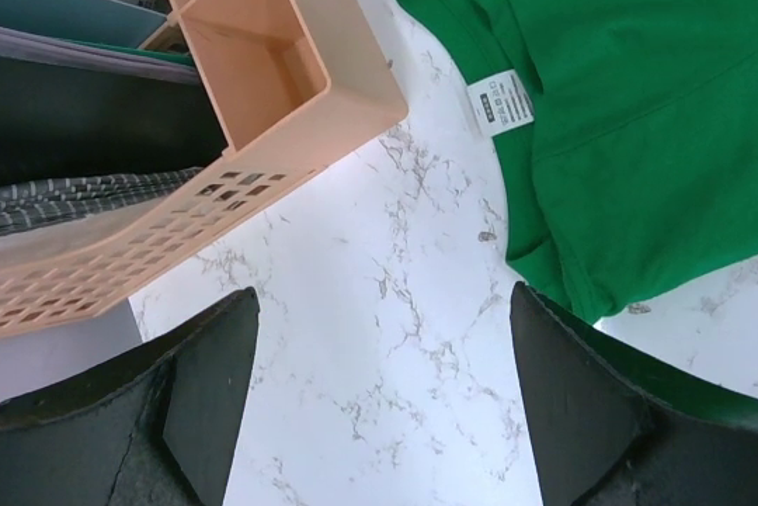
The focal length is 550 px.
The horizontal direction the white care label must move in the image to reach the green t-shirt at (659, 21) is right.
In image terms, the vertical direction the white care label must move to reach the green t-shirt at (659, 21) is up.
